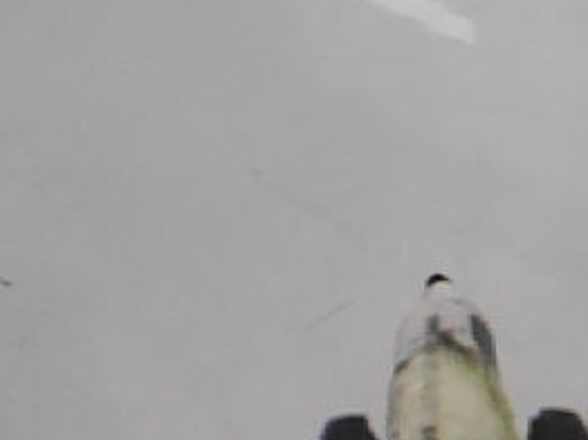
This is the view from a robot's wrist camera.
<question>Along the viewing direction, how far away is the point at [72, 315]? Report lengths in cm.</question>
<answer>38.5 cm.</answer>
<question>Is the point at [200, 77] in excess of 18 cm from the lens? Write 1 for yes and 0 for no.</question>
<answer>1</answer>
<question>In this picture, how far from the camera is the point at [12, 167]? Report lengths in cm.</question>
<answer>40.4 cm.</answer>
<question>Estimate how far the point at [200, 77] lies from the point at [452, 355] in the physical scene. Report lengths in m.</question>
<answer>0.243 m.</answer>
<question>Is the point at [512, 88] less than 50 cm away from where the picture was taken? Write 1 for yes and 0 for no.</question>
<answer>1</answer>
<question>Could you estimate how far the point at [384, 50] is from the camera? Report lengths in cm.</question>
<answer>32.3 cm.</answer>
